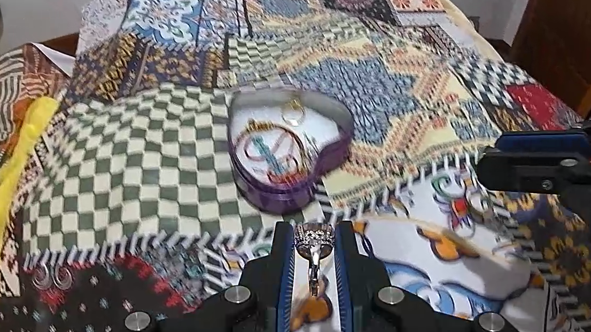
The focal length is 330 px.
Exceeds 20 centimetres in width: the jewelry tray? No.
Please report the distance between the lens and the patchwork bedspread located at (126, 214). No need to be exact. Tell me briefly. Roughly 20 centimetres.
